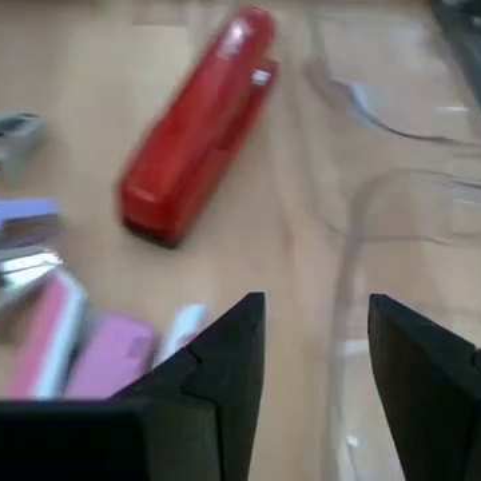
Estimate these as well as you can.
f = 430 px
* **jaw tip to the pink stapler at column 114, row 360 distance:** 128 mm
